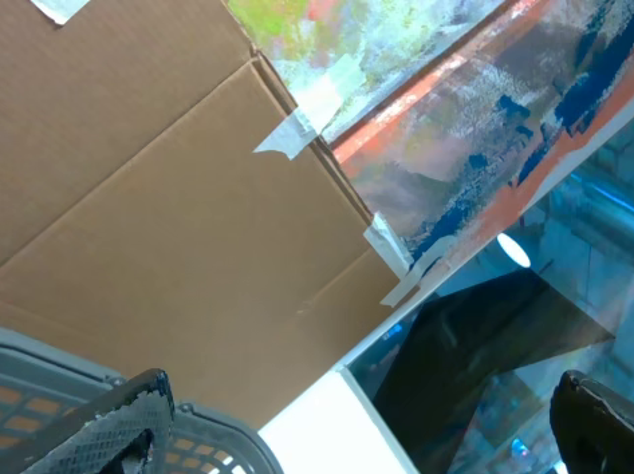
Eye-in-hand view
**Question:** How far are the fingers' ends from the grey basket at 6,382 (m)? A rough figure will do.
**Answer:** 0.40 metres.

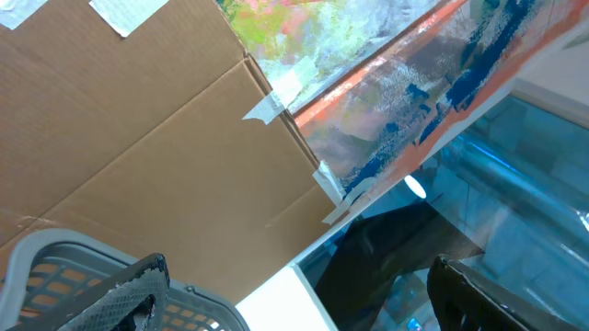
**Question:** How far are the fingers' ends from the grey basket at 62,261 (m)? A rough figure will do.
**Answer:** 0.40 metres.

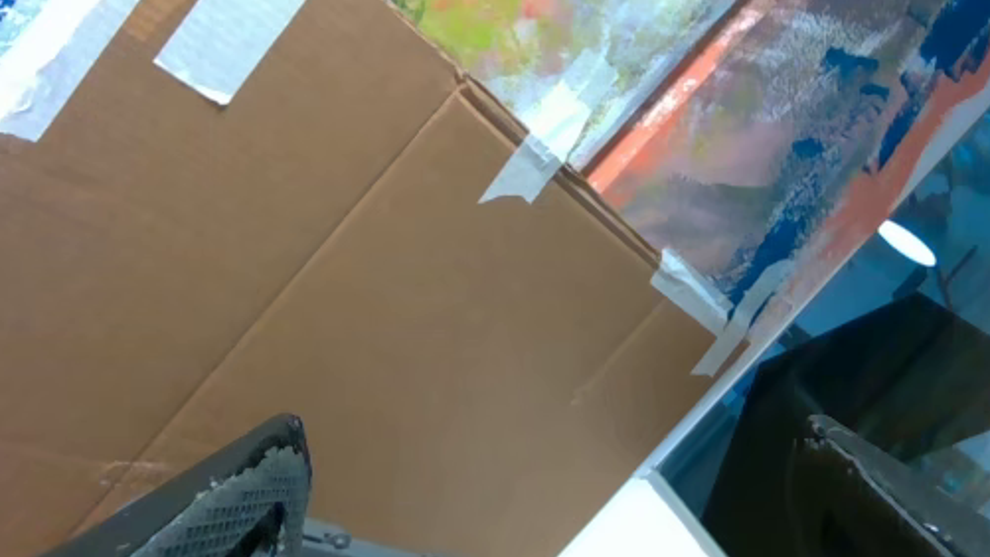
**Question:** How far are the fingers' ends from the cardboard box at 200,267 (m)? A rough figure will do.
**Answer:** 0.44 metres.

